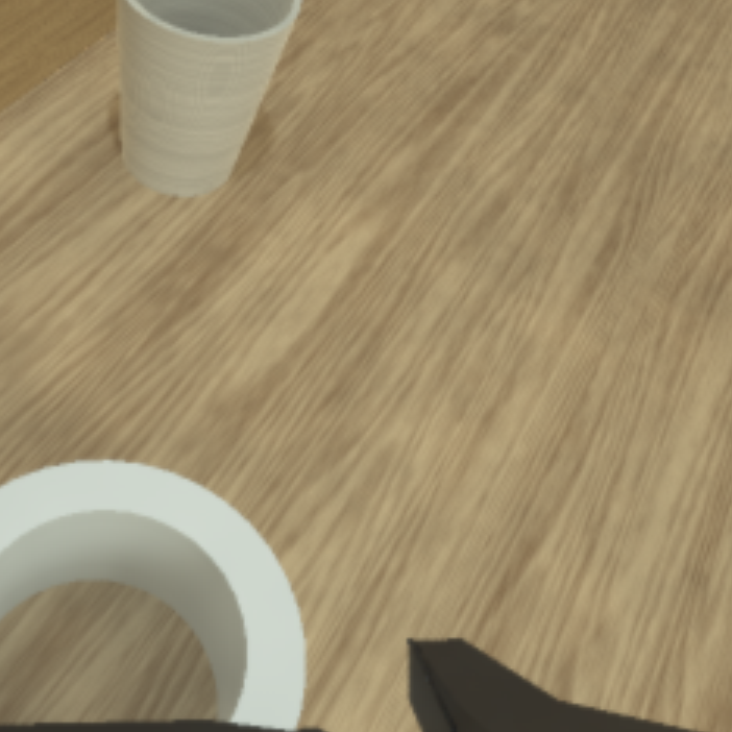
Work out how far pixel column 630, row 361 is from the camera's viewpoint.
~17.8 inches

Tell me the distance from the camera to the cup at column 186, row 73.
~14.7 inches

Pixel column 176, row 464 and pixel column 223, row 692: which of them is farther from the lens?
pixel column 176, row 464

